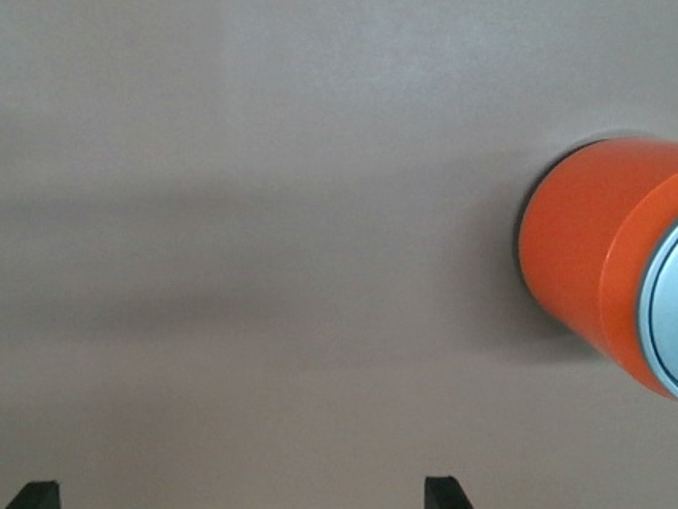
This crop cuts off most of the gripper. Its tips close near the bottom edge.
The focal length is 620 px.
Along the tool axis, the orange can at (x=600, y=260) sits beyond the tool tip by 261 millimetres.
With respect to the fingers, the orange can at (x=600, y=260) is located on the right.
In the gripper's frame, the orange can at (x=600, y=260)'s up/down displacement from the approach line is 31 millimetres up.
